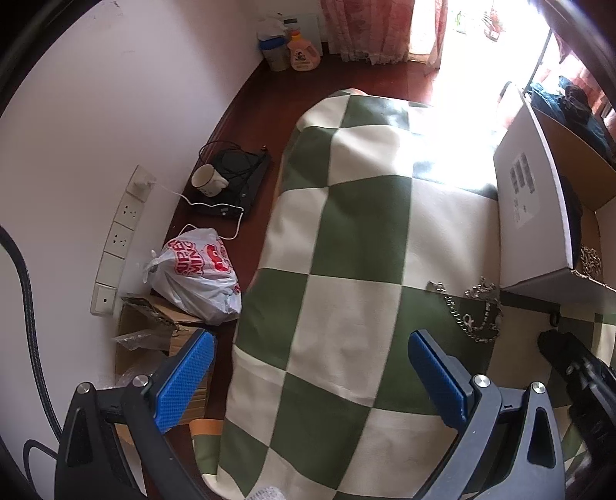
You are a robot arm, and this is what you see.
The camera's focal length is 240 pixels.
<question>Under 0.096 m from the camera, point 455,124?</question>
<answer>No.</answer>
<question>Give the 3D distance separating point 466,251 and point 185,367. Reply in plain English.</question>
<answer>approx 0.171 m</answer>
<question>what depth is point 261,135 at
Reply in plain English.</question>
<answer>Its depth is about 0.816 m.</answer>
<question>Of point 508,205 and point 185,367, which is a longer way from the camera? Reply in plain English.</question>
<answer>Point 508,205 is the more distant one.</answer>
<question>What's the straight distance from point 261,135 over to point 455,124? Reply in plain English.</question>
<answer>About 0.787 m apart.</answer>
<question>How far back from the lens is point 365,100? Reply in plain English.</question>
<answer>Depth: 0.231 m.</answer>
<question>Please report the distance between the lens and point 466,251. Reply in plain English.</question>
<answer>Close to 0.134 m.</answer>
